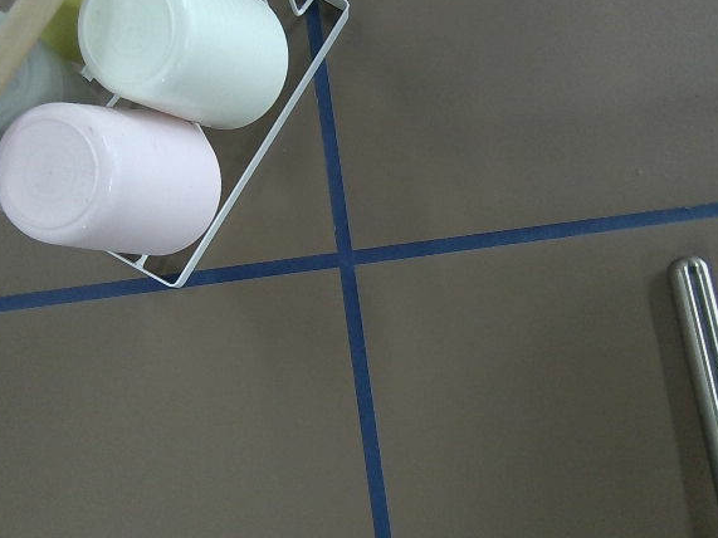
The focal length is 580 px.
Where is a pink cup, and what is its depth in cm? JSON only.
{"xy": [87, 176], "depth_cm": 22.7}
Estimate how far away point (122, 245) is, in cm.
25.9
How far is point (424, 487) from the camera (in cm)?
37.0
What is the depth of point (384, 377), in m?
0.379
